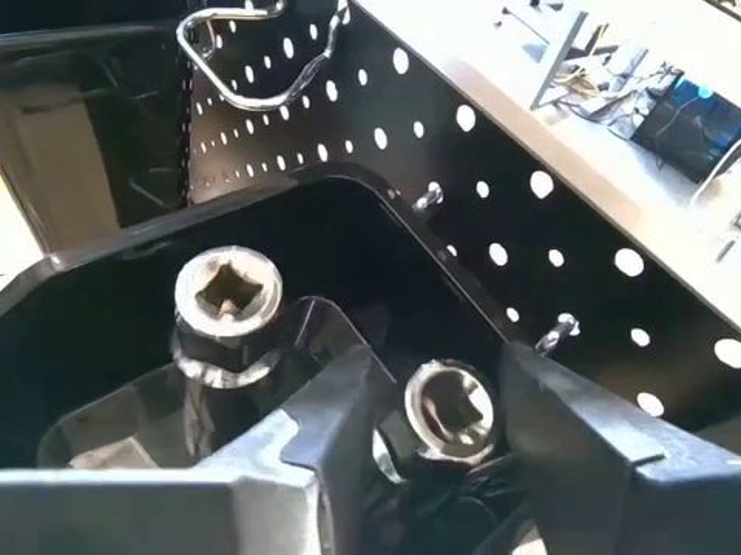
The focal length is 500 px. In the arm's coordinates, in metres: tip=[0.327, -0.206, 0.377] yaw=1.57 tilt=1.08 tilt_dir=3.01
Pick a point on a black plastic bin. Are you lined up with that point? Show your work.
Black plastic bin: pixel (76, 309)
Going straight down, the gripper lands at: (441, 364)
Gap right in the picture ≈ -0.081 m
Gap up in the picture ≈ 0.010 m
Picture right, in the arm's axes = (cos(yaw), sin(yaw)) = (cos(1.57), sin(1.57)) = (0.001, 1.000)
Picture up, in the arm's axes = (-sin(yaw), cos(yaw)) = (-1.000, 0.001)
Move = gap right * picture right + gap up * picture up = -0.081 * (0.001, 1.000) + 0.010 * (-1.000, 0.001) = (-0.010, -0.081) m
Goal = tip + move = (0.327, -0.206) + (-0.010, -0.081) = (0.317, -0.287) m
Length of the move = sqrt((-0.010)^2 + (-0.081)^2) = 0.082 m
Lined up (within 0.02 m)? 0.082 >= 0.02, so no
